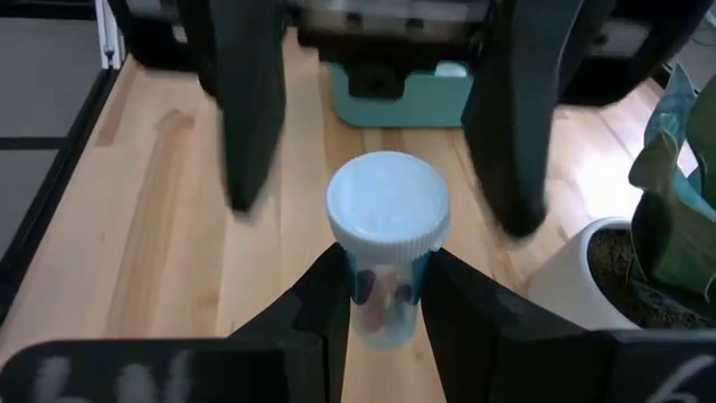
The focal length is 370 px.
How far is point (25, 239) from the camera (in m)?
0.283
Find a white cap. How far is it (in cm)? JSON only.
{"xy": [386, 195], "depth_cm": 7.7}
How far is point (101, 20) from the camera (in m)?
0.420
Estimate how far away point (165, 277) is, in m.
0.278
